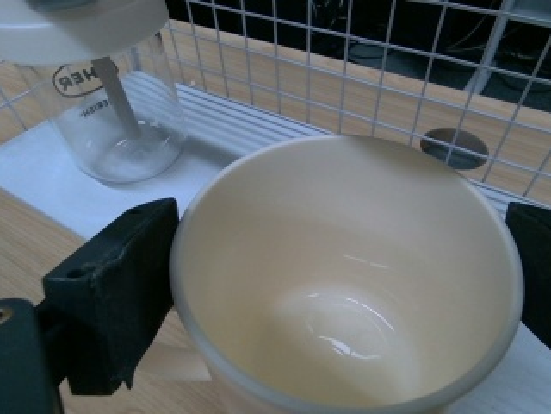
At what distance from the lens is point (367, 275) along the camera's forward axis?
139 millimetres

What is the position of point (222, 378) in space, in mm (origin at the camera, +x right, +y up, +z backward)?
(-9, -31, -68)

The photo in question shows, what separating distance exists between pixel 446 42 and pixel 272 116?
165.4 cm

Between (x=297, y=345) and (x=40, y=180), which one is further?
(x=40, y=180)

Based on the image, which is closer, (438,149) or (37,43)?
(37,43)

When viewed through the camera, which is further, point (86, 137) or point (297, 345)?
point (86, 137)

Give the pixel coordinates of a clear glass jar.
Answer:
(119, 107)

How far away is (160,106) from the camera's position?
0.214m

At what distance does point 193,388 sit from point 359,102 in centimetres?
24.6

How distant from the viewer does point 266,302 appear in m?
0.138

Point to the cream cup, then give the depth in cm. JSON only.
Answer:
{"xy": [348, 276], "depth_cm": 14.3}

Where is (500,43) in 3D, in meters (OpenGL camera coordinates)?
(0.959, 0.695, -1.511)

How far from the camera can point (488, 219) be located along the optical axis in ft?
0.293

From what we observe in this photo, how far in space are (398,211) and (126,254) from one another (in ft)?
0.271

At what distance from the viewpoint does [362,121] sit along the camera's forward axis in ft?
0.955

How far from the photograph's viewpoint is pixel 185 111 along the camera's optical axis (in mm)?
291

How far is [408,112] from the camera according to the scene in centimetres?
29.9

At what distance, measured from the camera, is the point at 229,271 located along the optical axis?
115 mm

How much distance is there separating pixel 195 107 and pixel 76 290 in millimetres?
248
